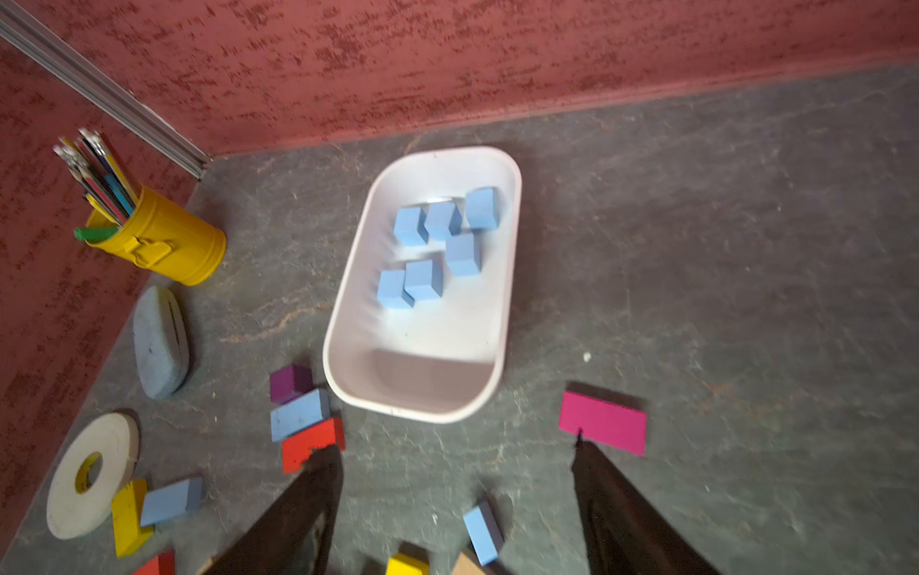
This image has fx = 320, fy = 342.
[request] In a horizontally flipped copy of this photo, is the small blue cube at (422, 272) to the right or left of the tape roll?
[A] right
[B] left
[reply] [B] left
[request] If you covered the left half of this photo with your hand, would most of the tape roll still be visible?
[A] no
[B] yes
[reply] [A] no
[request] To make the centring error on the longer blue block at (304, 412) worse, should the camera be rotated left or right?
[A] left
[B] right
[reply] [B] right
[request] Treated as a south-up map, would the small blue cube at (422, 272) lie to the north of the tape roll?
[A] yes
[B] no
[reply] [B] no
